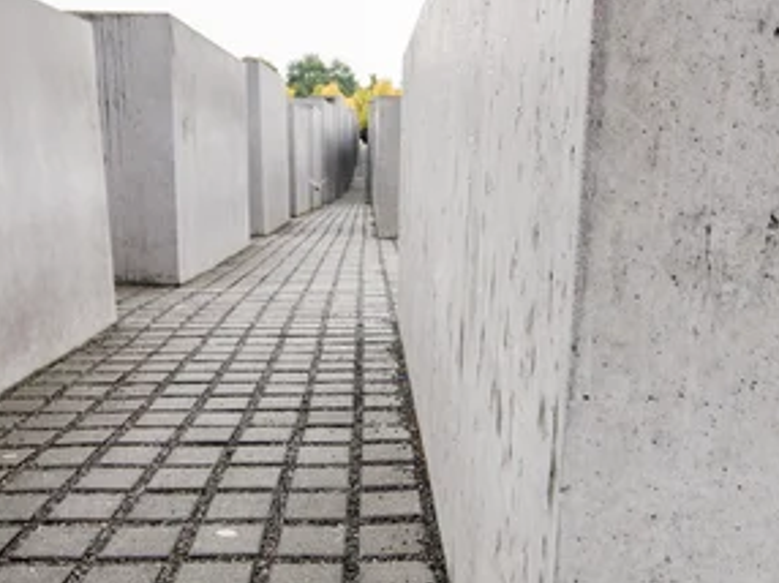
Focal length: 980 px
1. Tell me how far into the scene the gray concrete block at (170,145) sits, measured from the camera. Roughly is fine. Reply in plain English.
I'd say 3.7 meters.
